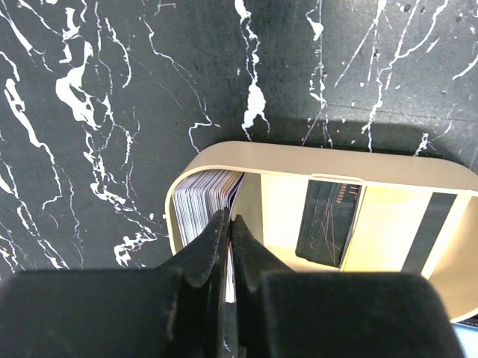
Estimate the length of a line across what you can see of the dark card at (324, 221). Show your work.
Actual span ≈ 3.2 cm
Edge pixels: (303, 217), (351, 227)
Apparent span = √((351 - 303)² + (227 - 217)²) = 49 px
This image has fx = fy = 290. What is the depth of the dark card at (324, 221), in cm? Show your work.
Depth = focal length · actual span / apparent span = 290 · 3.2 / 49 = 18.9 cm
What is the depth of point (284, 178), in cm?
19.2
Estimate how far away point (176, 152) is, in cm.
20.6
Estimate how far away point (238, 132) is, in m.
0.189
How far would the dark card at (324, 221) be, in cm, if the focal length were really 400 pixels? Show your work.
Depth = focal length · actual span / apparent span = 400 · 3.2 / 49 = 26.1 cm
